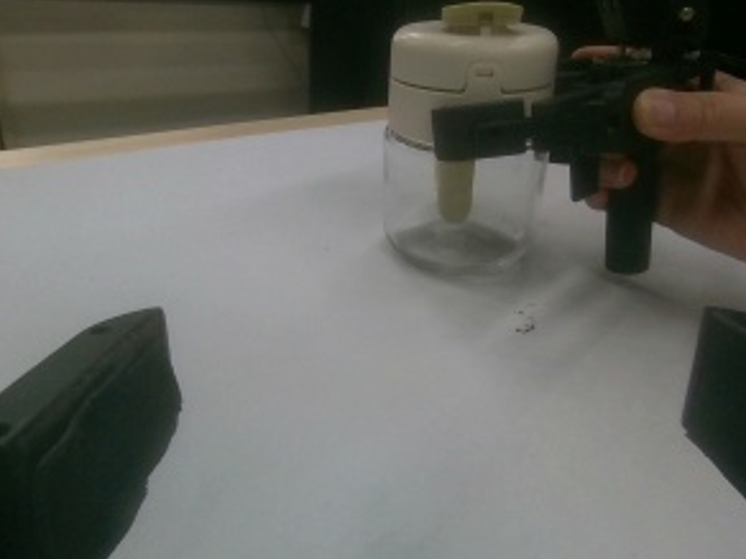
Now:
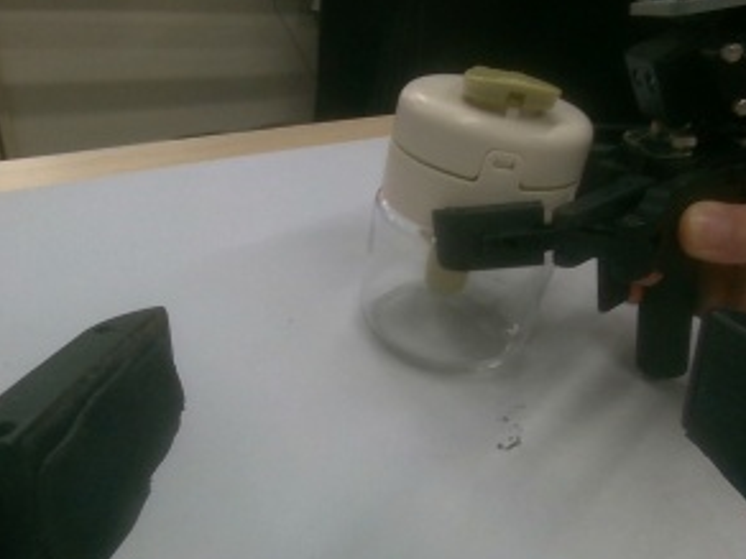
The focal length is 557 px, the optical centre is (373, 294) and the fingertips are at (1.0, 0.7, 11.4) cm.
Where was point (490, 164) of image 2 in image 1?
[473, 75]
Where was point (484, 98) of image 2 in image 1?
[460, 23]
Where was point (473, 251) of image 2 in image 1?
[467, 141]
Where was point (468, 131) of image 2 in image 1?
[452, 51]
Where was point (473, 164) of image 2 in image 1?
[460, 78]
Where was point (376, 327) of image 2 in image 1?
[399, 244]
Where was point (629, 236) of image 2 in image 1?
[593, 119]
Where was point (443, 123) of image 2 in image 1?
[430, 50]
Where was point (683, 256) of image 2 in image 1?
[637, 134]
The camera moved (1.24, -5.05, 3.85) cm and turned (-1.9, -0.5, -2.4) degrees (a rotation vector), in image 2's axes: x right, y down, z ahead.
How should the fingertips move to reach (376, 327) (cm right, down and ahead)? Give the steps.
Same point in image 1: (399, 244)
Lens distortion: small
Corrected for the turn = (399, 244) rotated by (1.9, 0.5, 2.4) degrees = (406, 227)
Disparity in y = 227 - 327 = -100 px
Pixels from centre = 227 - 294 = -67 px
Depth = (focal length * move down - pixels from centre * move ahead) / disparity = (557 * (-5.05) - (-67) * 3.85) / (-100) = (-2812.85 - (-257.95)) / (-100) = -2554.9 / (-100) = 25.5 cm
Right of the camera = (x - centre x) * depth / focal length = (376 - 373) * 25.5 / 557 = 0.1 cm
Down from the camera = (y - centre y) * depth / focal length = (327 - 294) * 25.5 / 557 = 1.5 cm
Offset = (right, down, depth) - fingertips = (0.1, 1.5, 25.5) - (1.0, 0.7, 11.4) = (-0.9, 0.8, 14.1) cm
Between the fingers? no
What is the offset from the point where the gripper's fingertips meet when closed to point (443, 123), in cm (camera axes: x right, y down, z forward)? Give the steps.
Same point in image 1: (430, 50)
Lens distortion: small
Corrected for the turn = (430, 50) rotated by (1.9, 0.5, 2.4) degrees = (447, 30)
Disparity in y = 30 - 123 = -93 px
Pixels from centre = 30 - 294 = -264 px
Depth = (focal length * move down - pixels from centre * move ahead) / disparity = (557 * (-5.05) - (-264) * 3.85) / (-93) = (-2812.85 - (-1016.4)) / (-93) = -1796.45 / (-93) = 19.3 cm
Right of the camera = (x - centre x) * depth / focal length = (443 - 373) * 19.3 / 557 = 2.4 cm
Down from the camera = (y - centre y) * depth / focal length = (123 - 294) * 19.3 / 557 = -5.9 cm
Offset = (right, down, depth) - fingertips = (2.4, -5.9, 19.3) - (1.0, 0.7, 11.4) = (1.4, -6.6, 7.9) cm
Between the fingers? no
